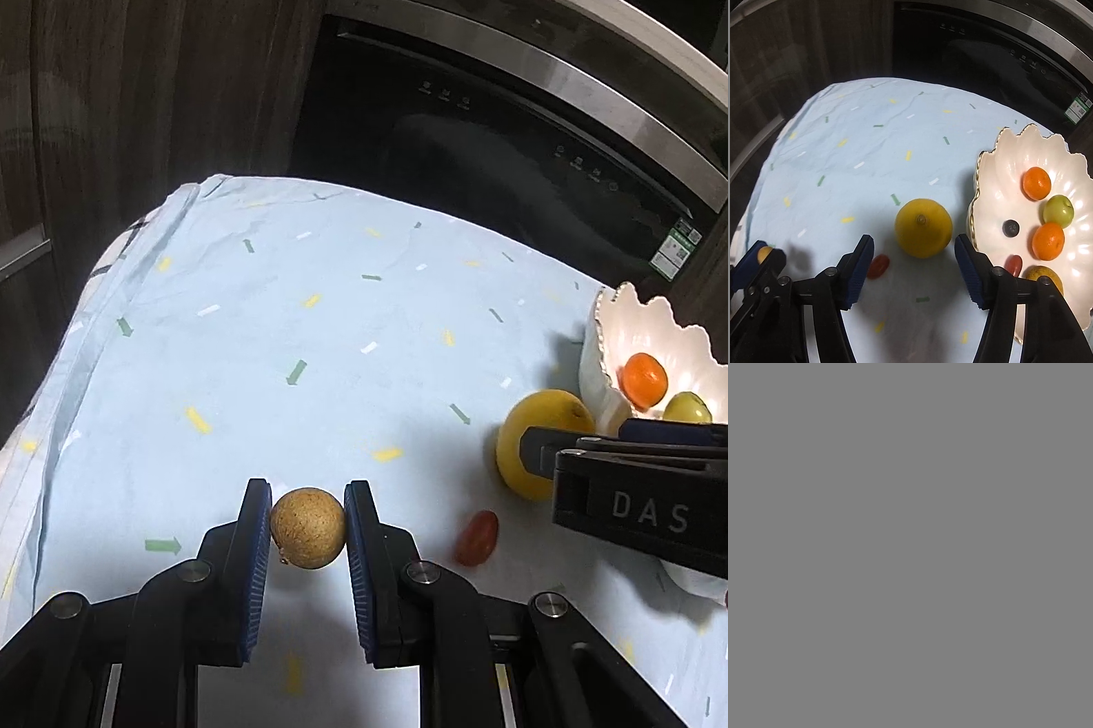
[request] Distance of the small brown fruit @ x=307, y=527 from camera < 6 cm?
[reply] No.
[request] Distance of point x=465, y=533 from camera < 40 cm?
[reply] Yes.
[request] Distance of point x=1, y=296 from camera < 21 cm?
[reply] No.
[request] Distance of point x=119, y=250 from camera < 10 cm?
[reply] No.
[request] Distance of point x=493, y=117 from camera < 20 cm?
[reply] No.
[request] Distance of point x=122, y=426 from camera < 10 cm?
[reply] No.
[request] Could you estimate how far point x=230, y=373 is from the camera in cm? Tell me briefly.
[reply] The depth of point x=230, y=373 is 20.4 cm.
